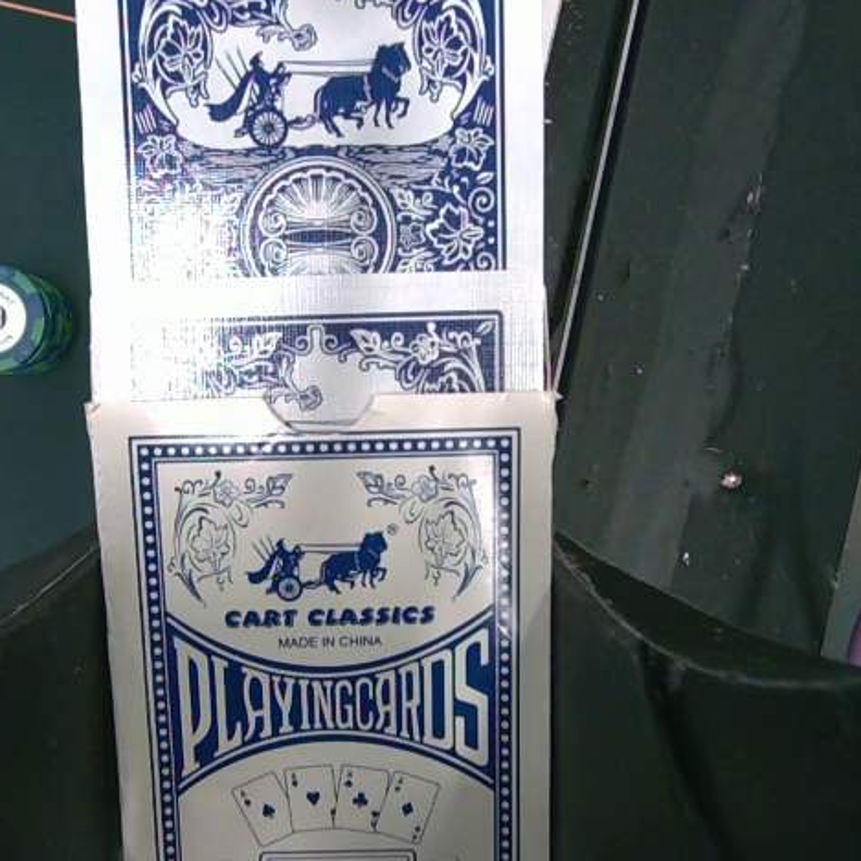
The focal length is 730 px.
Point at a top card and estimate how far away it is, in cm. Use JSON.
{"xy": [318, 127], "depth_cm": 9.9}
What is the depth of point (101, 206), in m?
0.10
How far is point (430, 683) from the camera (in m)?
0.04
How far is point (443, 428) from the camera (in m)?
0.10
